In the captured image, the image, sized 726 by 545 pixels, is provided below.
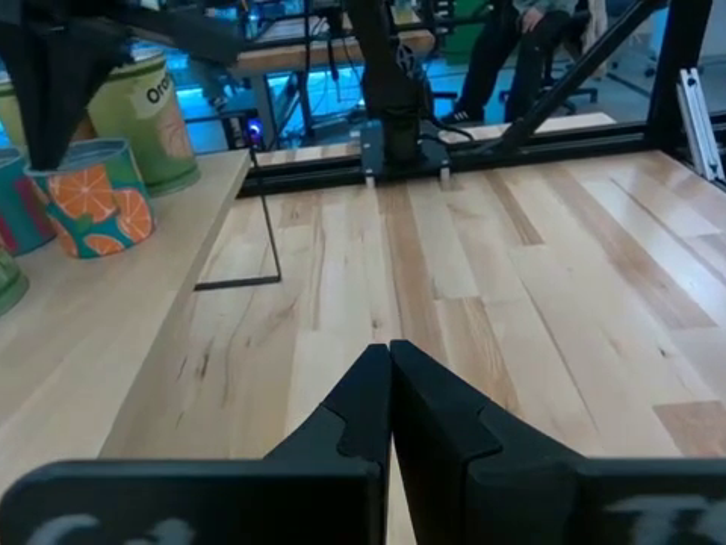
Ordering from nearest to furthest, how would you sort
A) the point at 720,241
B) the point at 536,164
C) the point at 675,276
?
the point at 675,276, the point at 720,241, the point at 536,164

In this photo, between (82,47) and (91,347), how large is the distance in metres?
0.147

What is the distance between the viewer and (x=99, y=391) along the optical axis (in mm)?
203

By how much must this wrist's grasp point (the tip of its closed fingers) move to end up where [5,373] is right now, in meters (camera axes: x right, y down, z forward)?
(-0.171, 0.026, 0.108)

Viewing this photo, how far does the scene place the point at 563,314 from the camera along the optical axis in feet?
1.456

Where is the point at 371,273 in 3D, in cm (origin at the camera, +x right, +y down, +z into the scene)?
(0.8, 0.1, 52.8)

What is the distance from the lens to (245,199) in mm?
728

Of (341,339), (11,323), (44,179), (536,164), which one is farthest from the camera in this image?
(536,164)

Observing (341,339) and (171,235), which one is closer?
(171,235)

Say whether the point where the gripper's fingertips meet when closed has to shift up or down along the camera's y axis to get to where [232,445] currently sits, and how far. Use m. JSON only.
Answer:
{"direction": "down", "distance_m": 0.108}

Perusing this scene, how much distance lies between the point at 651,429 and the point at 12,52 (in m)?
0.437

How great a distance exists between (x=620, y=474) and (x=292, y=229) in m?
0.610

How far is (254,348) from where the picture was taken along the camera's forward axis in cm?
44.3

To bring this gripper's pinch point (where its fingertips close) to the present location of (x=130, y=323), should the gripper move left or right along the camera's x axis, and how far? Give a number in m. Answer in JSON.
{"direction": "left", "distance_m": 0.123}

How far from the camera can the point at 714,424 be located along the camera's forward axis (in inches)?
13.20

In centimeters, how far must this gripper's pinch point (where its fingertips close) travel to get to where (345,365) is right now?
31.2

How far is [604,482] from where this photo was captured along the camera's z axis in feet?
0.118

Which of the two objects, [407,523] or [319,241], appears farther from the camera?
[319,241]

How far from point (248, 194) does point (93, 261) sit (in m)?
0.446

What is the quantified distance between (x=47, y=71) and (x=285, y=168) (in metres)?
0.529

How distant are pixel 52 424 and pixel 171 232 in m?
0.162

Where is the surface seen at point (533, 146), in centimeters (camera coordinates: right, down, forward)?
(24.9, -18.6, 73.3)

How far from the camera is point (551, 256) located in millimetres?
522

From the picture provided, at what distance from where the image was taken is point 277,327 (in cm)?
46.6

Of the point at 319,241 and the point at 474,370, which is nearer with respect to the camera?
the point at 474,370

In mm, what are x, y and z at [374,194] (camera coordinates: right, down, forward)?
(15, -110, 696)

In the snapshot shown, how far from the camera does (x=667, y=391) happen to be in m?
0.363
